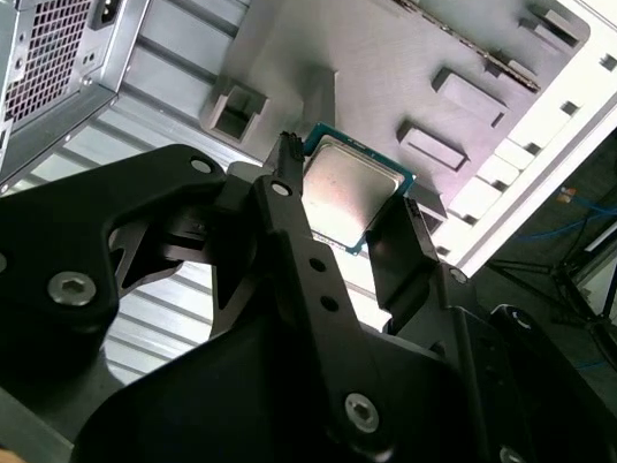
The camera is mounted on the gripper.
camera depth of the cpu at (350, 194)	15.2 cm
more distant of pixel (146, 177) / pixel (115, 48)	pixel (115, 48)
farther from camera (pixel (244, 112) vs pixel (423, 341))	pixel (244, 112)
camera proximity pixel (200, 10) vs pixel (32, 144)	pixel (32, 144)
